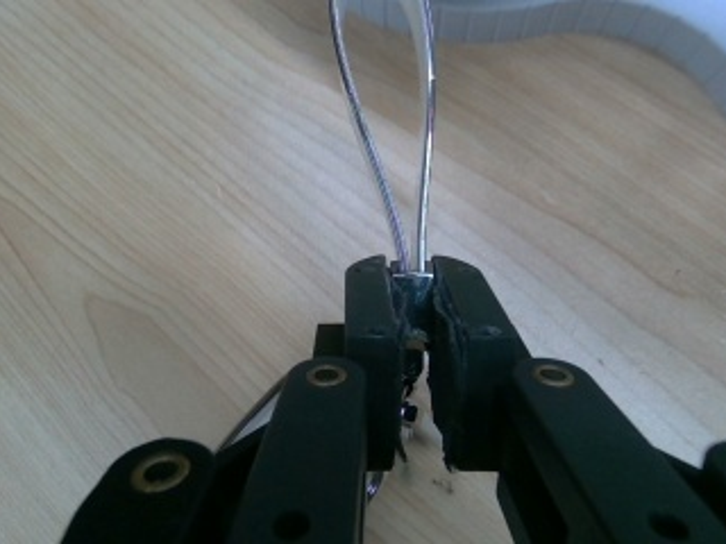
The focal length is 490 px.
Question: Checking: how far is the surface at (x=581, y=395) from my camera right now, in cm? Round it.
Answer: About 7cm

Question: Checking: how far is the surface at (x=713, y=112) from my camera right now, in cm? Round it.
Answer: About 17cm

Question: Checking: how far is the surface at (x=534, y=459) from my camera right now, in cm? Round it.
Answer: About 6cm

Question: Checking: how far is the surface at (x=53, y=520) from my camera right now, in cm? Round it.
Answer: About 15cm

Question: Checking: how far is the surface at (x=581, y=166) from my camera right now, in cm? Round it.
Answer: About 17cm

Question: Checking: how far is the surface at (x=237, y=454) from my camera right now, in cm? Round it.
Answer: About 7cm

